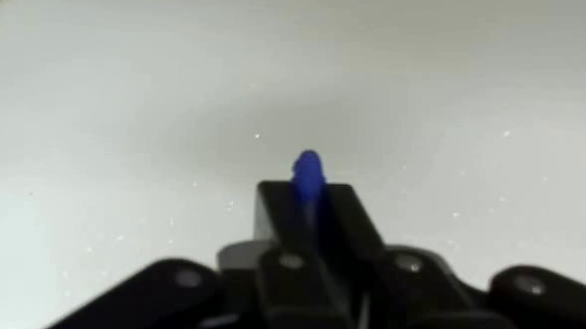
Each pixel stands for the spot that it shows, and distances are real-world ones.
(1) Let me check the distance from the spot at pixel (45, 315) to the spot at pixel (196, 250). A rough figure will do.
Solution: About 0.06 metres
(2) What's the distance to the spot at pixel (252, 246) from the camera position? A rough figure will do.
Solution: About 0.15 metres
(3) distance from camera to the spot at pixel (168, 142)? A rough figure will do.
Solution: About 0.27 metres
(4) How far does the spot at pixel (203, 161) lie from the point of view of this shot? A rough figure will do.
Solution: About 0.27 metres
